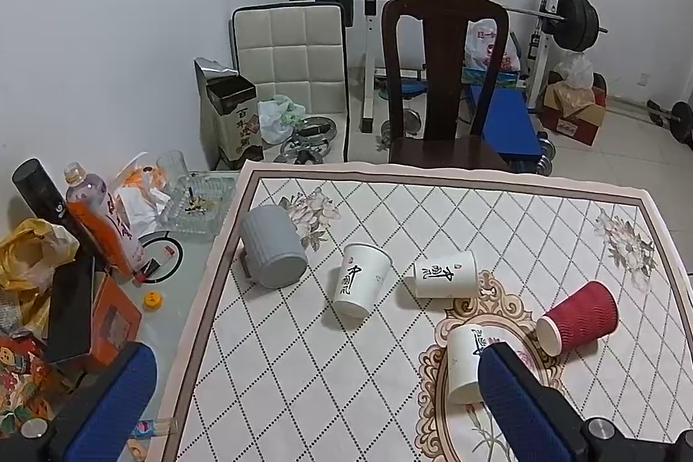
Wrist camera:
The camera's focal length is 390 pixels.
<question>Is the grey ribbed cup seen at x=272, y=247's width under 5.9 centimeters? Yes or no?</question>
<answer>no</answer>
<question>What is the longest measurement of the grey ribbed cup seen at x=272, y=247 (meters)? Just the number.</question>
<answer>0.130</answer>
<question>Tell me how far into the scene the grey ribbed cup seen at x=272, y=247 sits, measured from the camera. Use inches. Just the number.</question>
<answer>21.8</answer>
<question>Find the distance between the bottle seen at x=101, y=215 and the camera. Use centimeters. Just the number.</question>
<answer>52.8</answer>
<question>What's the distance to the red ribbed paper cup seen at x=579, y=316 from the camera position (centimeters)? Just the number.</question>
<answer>43.9</answer>
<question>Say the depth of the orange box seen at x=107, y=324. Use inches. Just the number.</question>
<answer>19.0</answer>
